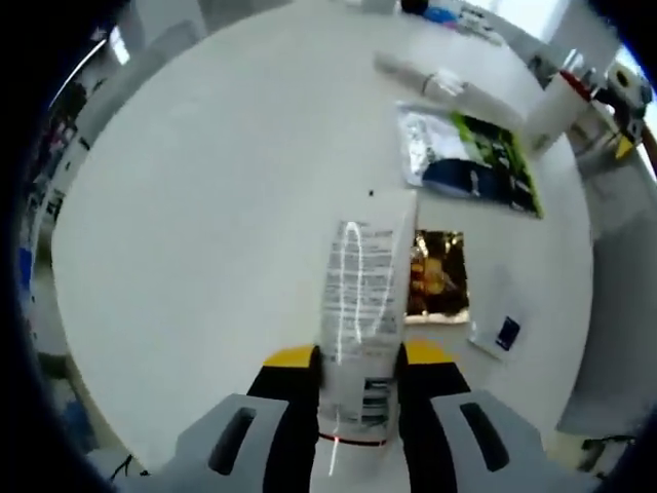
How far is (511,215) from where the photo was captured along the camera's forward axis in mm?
155

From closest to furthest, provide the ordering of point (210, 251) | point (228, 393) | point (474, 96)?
point (228, 393)
point (210, 251)
point (474, 96)

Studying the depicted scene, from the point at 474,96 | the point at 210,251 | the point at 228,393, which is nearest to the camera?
the point at 228,393

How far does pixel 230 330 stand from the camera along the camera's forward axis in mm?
123

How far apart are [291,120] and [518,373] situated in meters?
0.30

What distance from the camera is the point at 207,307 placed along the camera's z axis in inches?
4.96

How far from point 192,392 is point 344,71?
0.37 metres

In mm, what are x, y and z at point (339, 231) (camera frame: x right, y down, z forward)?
(-6, -13, 127)

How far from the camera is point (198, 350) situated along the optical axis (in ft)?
0.38

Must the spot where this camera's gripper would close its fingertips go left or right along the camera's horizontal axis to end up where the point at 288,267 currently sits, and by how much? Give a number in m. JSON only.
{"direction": "left", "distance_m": 0.037}

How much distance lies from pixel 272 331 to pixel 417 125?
0.21 m

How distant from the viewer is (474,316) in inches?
5.15

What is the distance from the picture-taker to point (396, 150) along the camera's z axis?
0.17 meters

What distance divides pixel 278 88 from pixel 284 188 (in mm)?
155

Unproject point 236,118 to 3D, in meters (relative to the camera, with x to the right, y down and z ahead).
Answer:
(-0.121, -0.144, 0.177)

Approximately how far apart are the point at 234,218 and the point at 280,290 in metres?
0.07

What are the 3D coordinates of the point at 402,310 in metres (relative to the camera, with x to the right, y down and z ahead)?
(0.028, 0.031, 0.111)

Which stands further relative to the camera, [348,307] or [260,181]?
[260,181]

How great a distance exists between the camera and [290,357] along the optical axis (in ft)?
0.29

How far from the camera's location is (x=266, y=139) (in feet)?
0.55

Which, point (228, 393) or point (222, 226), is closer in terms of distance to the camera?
point (228, 393)

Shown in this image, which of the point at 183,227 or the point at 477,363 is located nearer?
the point at 477,363

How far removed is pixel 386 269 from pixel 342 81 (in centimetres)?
22.7

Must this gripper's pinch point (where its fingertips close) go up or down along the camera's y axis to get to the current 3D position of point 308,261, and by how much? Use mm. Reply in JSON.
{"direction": "up", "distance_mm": 45}

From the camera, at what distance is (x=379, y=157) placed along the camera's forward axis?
0.536ft

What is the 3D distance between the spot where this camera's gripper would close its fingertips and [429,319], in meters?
0.05

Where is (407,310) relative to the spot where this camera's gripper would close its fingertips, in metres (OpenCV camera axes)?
(0.038, -0.014, 0.006)
